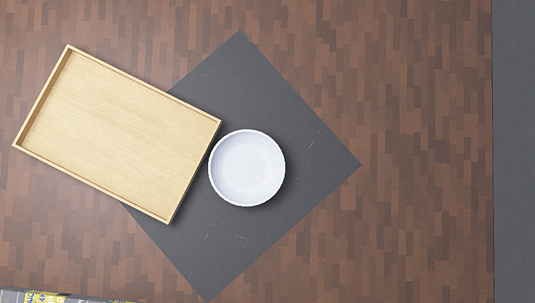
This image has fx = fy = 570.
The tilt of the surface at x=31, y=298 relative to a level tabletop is 0 degrees.
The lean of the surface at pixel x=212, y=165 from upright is 37 degrees.
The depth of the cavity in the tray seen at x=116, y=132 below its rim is 2 centimeters.
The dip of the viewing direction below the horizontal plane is 84 degrees.
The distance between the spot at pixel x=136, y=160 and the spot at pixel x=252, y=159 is 16 centimeters.
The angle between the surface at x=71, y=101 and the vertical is 90 degrees.
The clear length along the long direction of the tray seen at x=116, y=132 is 23 centimeters.
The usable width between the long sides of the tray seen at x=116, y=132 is 15 centimeters.
